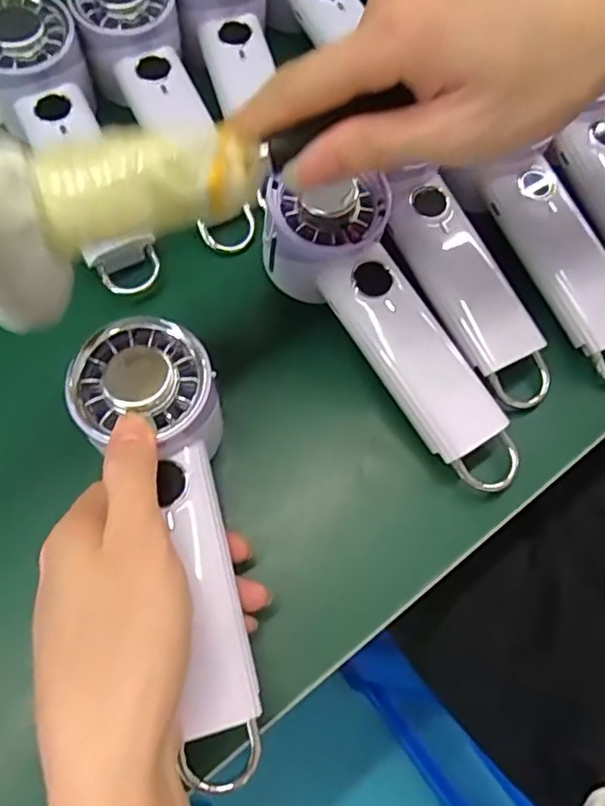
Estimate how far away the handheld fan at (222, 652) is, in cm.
25.9
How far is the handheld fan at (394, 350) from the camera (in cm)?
31.6
